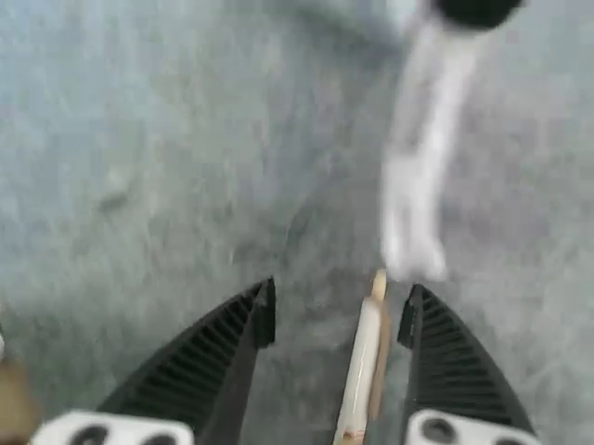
Input: The slim pale stick at x=362, y=372 is how far from the camera? Measure in centimetres. Answer in JSON.
Output: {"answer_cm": 17.2}
Input: How far is the spot at pixel x=232, y=22 from where the picture was taken? Measure in centimetres. Answer in JSON.
Output: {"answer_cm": 22.9}
Input: Camera distance of the spot at pixel x=210, y=270? Measure in centimetres. Answer in JSON.
Output: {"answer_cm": 18.6}
Input: For this image, determine the depth of the spot at pixel x=155, y=147. Measure in centimetres. Answer in JSON.
Output: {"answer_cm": 20.2}
Input: So how far away from us is the spot at pixel x=365, y=170 in this picture? Measure in centimetres. Answer in JSON.
Output: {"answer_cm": 20.7}
